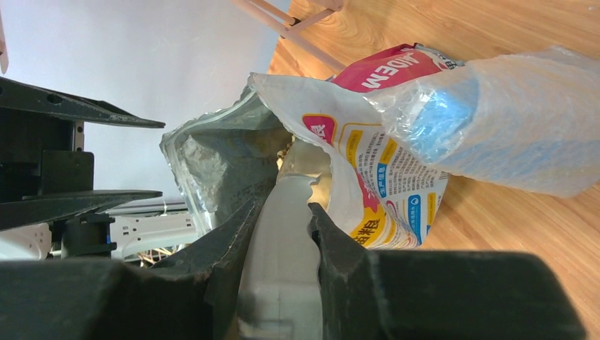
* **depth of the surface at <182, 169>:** 11.3 inches
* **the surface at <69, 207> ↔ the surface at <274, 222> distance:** 8.4 inches
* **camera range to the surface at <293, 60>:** 25.9 inches
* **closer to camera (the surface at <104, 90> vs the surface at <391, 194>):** The surface at <391, 194>
